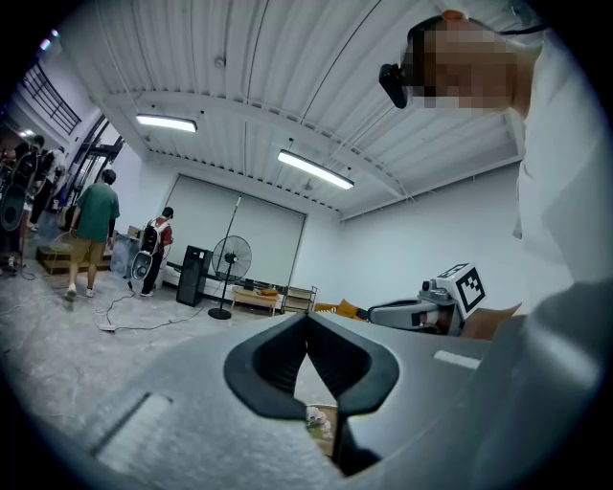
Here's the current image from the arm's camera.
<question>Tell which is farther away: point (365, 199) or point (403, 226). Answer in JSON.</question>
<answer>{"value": "point (365, 199)"}</answer>
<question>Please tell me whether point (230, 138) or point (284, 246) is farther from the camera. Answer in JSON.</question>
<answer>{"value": "point (284, 246)"}</answer>
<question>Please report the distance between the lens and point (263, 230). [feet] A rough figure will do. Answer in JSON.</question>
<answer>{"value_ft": 12}</answer>
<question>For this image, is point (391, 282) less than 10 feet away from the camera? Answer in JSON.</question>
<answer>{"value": true}</answer>
